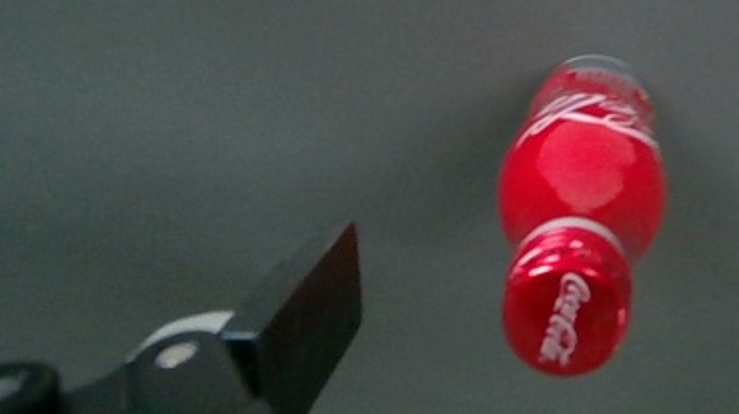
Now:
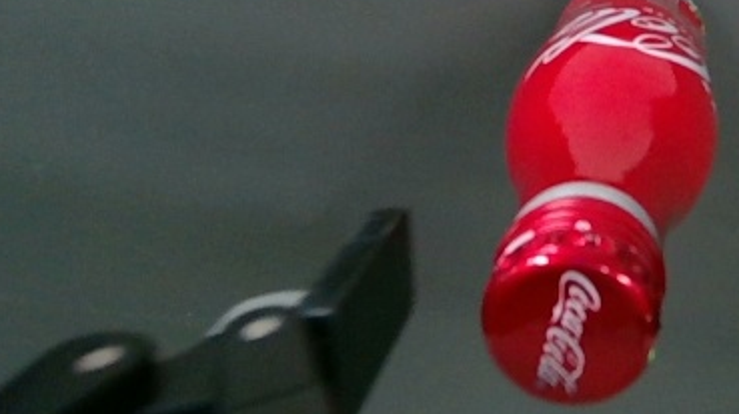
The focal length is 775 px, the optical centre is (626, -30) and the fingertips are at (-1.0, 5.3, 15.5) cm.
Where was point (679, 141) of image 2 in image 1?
[641, 193]
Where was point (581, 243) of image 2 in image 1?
[575, 255]
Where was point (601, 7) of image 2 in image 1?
[574, 91]
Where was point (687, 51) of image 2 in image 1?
[644, 128]
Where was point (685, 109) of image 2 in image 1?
[644, 170]
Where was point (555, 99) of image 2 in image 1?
[543, 161]
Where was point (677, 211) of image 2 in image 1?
[640, 245]
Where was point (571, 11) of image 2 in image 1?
[545, 95]
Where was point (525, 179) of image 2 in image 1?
[522, 221]
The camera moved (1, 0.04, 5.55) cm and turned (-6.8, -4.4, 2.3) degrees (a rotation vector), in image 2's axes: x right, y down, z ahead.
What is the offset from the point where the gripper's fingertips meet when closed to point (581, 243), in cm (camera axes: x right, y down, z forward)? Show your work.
Match in image 1: (575, 255)
Lens distortion: small
With the camera's turn undone = (575, 255) rotated by (6.8, 4.4, -2.3) degrees = (645, 155)
Disparity in y = 155 - 243 = -88 px
Pixels from centre = 155 - (-30) = 185 px
Depth = (focal length * move down - pixels from centre * move ahead) / disparity = (775 * 0.04 - 185 * 5.55) / (-88) = (31 - 1026.75) / (-88) = -995.75 / (-88) = 11.3 cm
Right of the camera = (x - centre x) * depth / focal length = (581 - 626) * 11.3 / 775 = -0.7 cm
Down from the camera = (y - centre y) * depth / focal length = (243 - (-30)) * 11.3 / 775 = 4.0 cm
Offset = (right, down, depth) - fingertips = (-0.7, 4.0, 11.3) - (-1.0, 5.3, 15.5) = (0.3, -1.3, -4.2) cm
Between the fingers? maybe
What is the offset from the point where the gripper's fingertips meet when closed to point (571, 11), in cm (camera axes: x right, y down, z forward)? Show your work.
Match in image 1: (545, 95)
Lens distortion: small
With the camera's turn undone = (545, 95) rotated by (6.8, 4.4, -2.3) degrees = (609, 3)
Disparity in x = 609 - 571 = 38 px
Pixels from centre = 609 - 626 = -17 px
Depth = (focal length * move right - pixels from centre * move ahead) / disparity = (775 * 1 - (-17) * 5.55) / 38 = (775 - (-94.35)) / 38 = 869.35 / 38 = 22.9 cm
Right of the camera = (x - centre x) * depth / focal length = (571 - 626) * 22.9 / 775 = -1.6 cm
Down from the camera = (y - centre y) * depth / focal length = (11 - (-30)) * 22.9 / 775 = 1.2 cm
Offset = (right, down, depth) - fingertips = (-1.6, 1.2, 22.9) - (-1.0, 5.3, 15.5) = (-0.6, -4.1, 7.4) cm
Between the fingers? no
